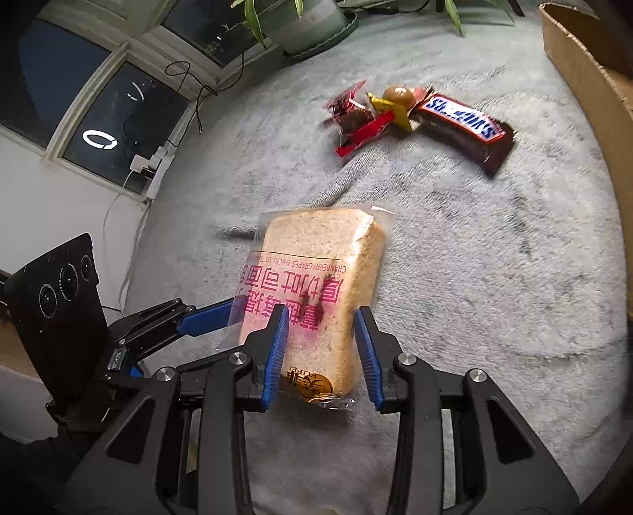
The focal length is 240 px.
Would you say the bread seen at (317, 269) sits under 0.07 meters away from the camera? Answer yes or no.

no

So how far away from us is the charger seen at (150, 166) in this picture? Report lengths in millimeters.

516 millimeters

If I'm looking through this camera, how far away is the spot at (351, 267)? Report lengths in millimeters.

127 millimeters

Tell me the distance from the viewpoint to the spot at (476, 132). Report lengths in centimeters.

11.7 centimeters

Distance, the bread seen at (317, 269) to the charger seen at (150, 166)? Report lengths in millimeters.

633 millimeters

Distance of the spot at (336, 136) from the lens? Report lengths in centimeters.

21.0 centimeters

